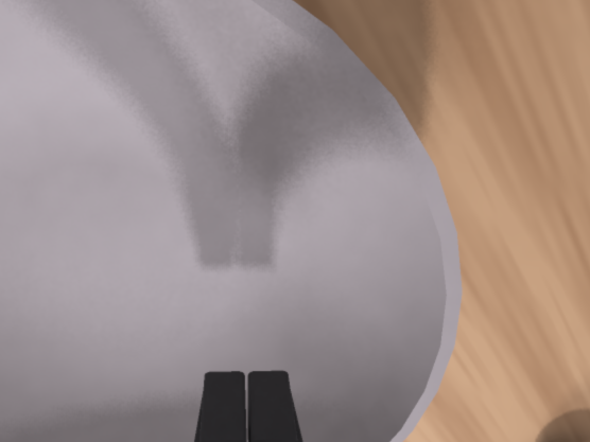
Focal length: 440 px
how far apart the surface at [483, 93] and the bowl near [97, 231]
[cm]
10.1
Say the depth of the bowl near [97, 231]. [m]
0.109
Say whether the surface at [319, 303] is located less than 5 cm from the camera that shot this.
No
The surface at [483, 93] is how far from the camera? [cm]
11.0
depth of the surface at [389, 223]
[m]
0.093
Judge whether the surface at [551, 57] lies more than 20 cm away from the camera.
No
